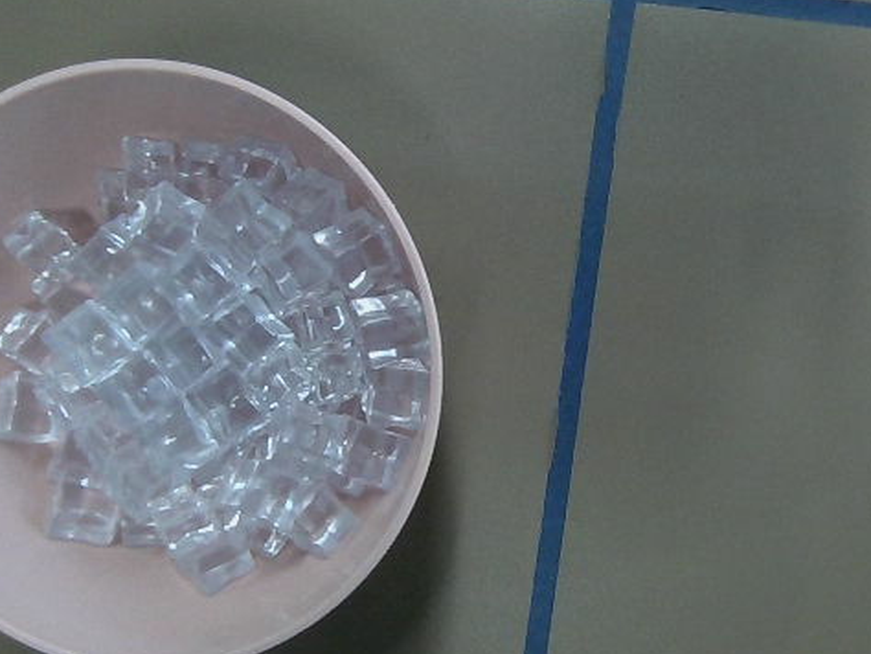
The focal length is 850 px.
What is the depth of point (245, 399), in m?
0.320
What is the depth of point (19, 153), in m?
0.302
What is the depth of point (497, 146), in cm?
36.4
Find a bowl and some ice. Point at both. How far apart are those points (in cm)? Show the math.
Bowl: at (114, 608), depth ≈ 31.9 cm
Ice: at (24, 417), depth ≈ 33.5 cm
Gap across the image ≈ 8.3 cm
Depth gap = 33.5 − 31.9 = 1.6 cm
Total distance = √(gap across the image² + depth gap²) = √(8.3² + 1.6²) = 8.5 cm
